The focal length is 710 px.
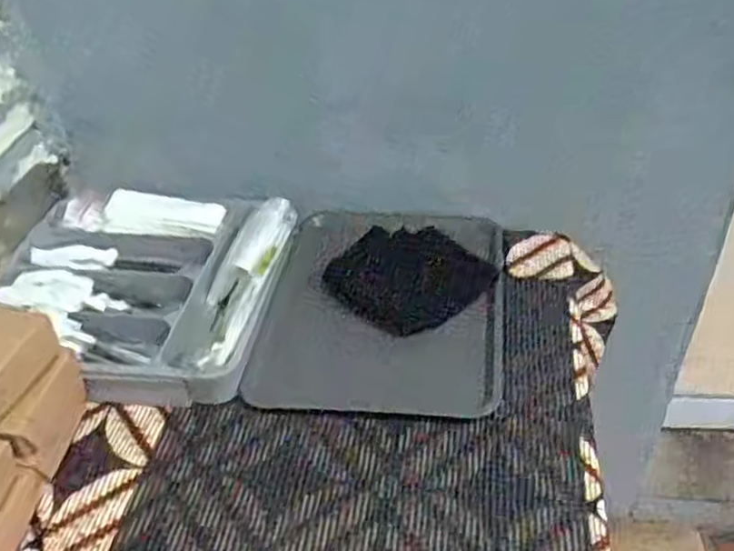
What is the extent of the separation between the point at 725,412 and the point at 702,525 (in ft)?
0.889

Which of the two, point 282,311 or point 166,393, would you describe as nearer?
point 166,393

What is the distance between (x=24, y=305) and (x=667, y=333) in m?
1.031

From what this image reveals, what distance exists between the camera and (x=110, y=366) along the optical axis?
797mm

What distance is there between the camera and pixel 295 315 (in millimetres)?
902

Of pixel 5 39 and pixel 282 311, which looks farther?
pixel 5 39

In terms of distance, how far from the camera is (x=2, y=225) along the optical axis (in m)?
0.992

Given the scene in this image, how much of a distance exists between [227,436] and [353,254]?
11.16 inches

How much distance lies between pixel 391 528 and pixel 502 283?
384mm

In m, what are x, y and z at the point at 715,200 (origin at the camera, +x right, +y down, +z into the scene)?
(0.537, -0.116, 1.057)

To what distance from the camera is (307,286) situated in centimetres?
89.1

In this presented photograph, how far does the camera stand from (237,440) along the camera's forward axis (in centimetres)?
74.1

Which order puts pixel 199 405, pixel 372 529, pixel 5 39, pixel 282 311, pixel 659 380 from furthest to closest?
1. pixel 659 380
2. pixel 5 39
3. pixel 282 311
4. pixel 199 405
5. pixel 372 529

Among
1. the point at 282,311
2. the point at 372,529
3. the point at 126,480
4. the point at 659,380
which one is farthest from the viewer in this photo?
the point at 659,380

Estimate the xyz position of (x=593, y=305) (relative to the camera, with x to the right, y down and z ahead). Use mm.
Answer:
(358, 48, 1094)

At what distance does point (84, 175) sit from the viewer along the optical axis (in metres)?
1.114

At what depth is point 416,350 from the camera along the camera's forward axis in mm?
937

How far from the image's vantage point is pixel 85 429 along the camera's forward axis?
0.793 metres

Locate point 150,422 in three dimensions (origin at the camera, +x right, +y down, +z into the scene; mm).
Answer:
(-236, 160, 789)

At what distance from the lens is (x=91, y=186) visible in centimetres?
113.3

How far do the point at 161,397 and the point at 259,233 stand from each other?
27.5 centimetres

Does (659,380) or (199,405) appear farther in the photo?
(659,380)

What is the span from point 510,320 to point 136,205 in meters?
0.530
